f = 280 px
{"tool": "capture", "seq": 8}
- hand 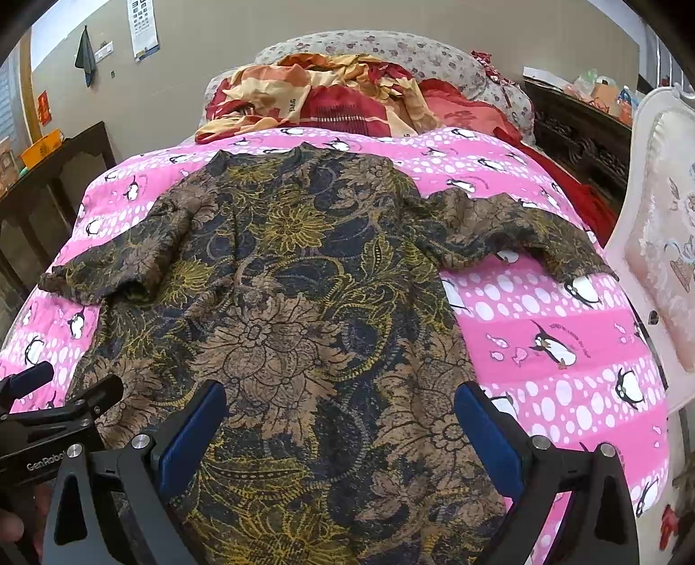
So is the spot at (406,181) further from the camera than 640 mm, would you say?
nope
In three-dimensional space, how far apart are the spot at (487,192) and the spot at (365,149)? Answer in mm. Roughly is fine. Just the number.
236
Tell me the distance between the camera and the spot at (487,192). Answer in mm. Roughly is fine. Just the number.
359
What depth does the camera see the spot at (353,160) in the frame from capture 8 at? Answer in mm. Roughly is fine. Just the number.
384
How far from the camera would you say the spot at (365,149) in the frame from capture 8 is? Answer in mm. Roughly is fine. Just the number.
474
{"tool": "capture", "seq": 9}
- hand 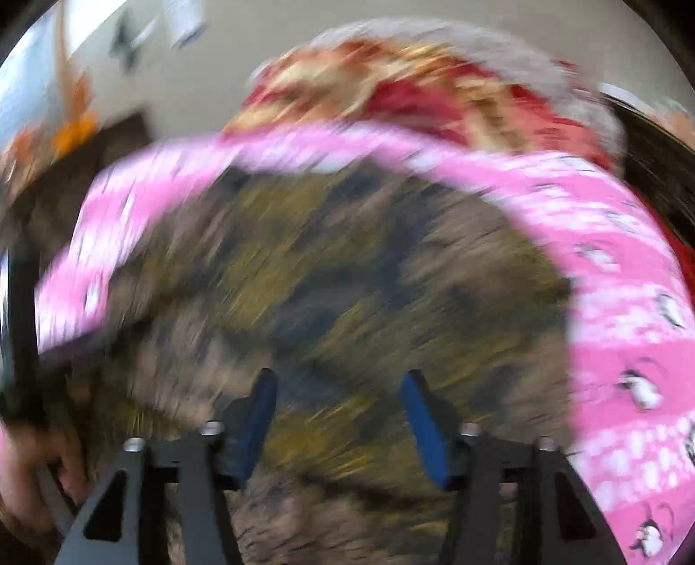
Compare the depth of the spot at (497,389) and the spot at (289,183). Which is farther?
spot at (289,183)
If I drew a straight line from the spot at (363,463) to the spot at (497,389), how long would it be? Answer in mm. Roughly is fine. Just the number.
78
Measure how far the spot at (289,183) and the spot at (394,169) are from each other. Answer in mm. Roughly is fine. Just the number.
88
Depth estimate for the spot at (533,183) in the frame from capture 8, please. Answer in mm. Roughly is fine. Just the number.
388
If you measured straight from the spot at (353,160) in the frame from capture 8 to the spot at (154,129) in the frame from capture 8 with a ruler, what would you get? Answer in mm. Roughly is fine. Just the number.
1502
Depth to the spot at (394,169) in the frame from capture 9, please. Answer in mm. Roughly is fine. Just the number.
218
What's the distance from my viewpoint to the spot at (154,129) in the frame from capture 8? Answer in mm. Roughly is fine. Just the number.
1117
